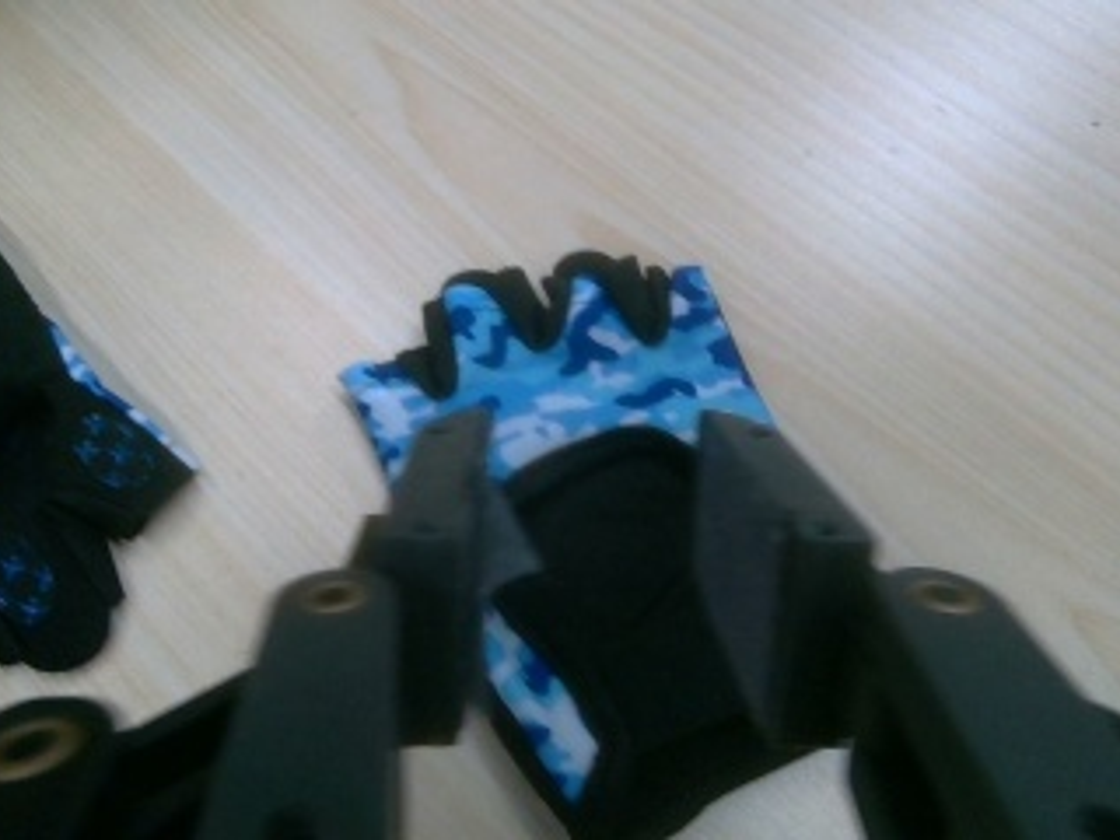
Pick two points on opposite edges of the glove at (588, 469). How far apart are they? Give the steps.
Actual size: about 11.8 cm
Edges: (502, 273), (728, 789)
Size in the image = sqrt((728 - 502)^2 + (789 - 273)^2) = 563 px
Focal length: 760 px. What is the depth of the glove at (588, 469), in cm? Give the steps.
Depth = focal length * actual size / size in the image = 760 * 11.8 / 563 = 15.9 cm
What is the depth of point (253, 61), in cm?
22.1
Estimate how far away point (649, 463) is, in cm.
16.0
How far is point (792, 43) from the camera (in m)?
0.235
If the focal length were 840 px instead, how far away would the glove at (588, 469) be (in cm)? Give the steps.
Depth = focal length * actual size / size in the image = 840 * 11.8 / 563 = 17.6 cm
